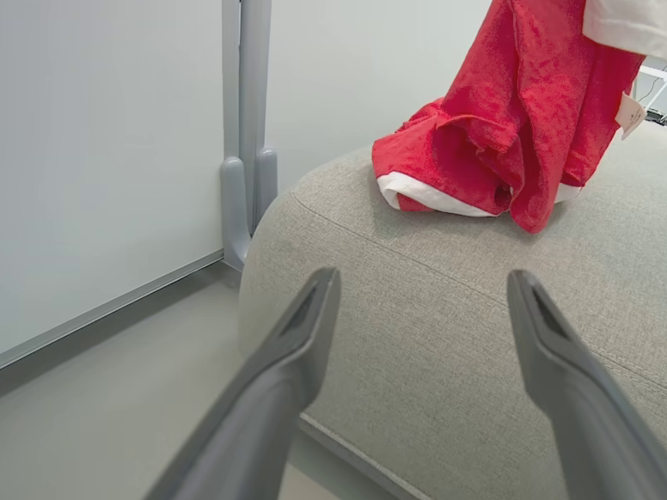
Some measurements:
estimated 3D distance, the point at (255, 175) to the grey seat seen at (444, 359): 0.501 m.
the grey post seen at (247, 135) range from camera: 0.684 m.
